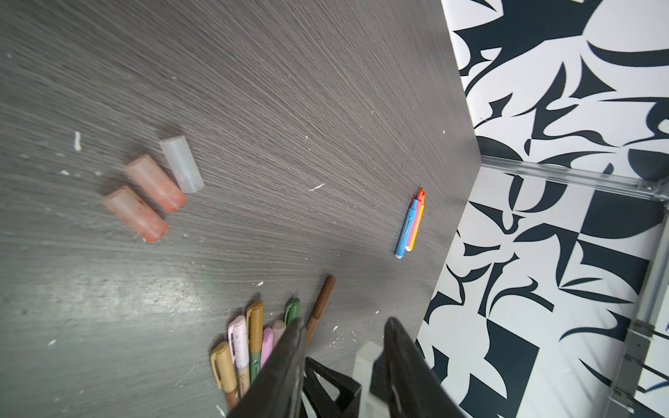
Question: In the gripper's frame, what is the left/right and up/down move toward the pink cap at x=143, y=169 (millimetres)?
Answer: 125 mm left; 38 mm up.

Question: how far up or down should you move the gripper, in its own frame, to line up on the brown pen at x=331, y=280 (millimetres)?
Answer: 153 mm down.

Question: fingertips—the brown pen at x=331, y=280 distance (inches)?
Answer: About 9.4 in.

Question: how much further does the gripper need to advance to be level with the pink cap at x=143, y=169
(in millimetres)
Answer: About 78 mm.

